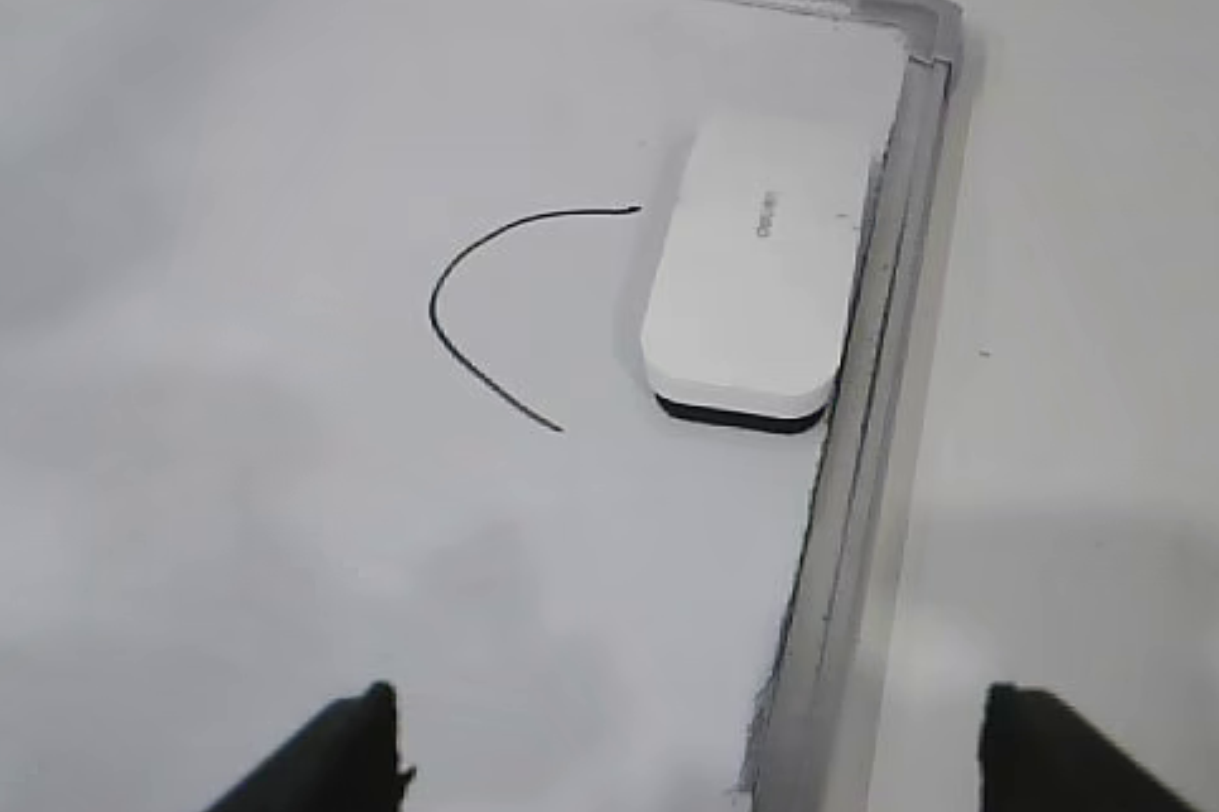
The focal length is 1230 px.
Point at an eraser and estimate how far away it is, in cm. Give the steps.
Location: (755, 273)
Opposite edges: (664, 245), (855, 280)
Size in pixels = √((855 − 664)² + (280 − 245)²) = 194 px
True size ≈ 6.2 cm
Depth = focal length × true size / size in pixels = 1230 × 6.2 / 194 = 39.3 cm
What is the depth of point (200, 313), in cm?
41.6
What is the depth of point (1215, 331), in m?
0.430
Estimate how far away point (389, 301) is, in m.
0.420
